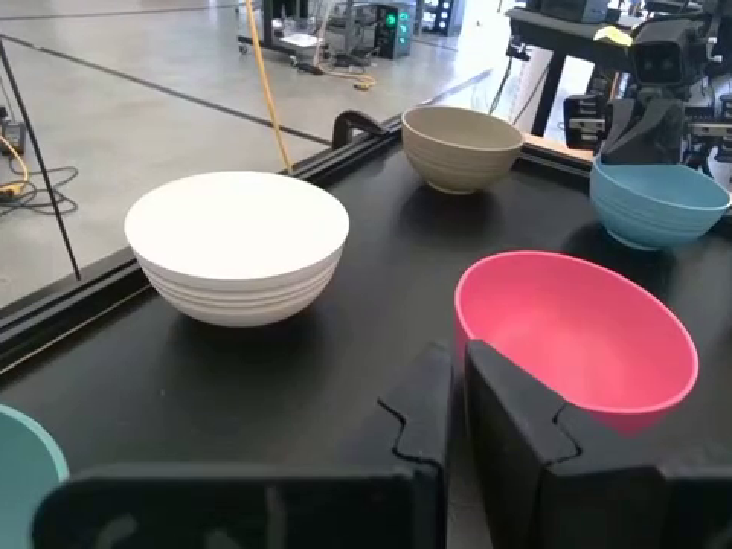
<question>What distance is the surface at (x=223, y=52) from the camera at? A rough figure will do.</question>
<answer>4175 millimeters.</answer>
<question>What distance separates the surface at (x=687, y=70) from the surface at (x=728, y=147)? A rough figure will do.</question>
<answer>77 millimeters.</answer>
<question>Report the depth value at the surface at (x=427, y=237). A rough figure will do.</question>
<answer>504 millimeters.</answer>
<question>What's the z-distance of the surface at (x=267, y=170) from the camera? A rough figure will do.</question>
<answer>2500 millimeters.</answer>
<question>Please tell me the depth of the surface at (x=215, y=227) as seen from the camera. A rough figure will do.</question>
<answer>406 millimeters.</answer>
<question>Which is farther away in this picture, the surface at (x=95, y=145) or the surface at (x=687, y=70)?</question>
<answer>The surface at (x=95, y=145).</answer>
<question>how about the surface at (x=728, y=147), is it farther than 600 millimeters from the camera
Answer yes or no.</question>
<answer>No.</answer>
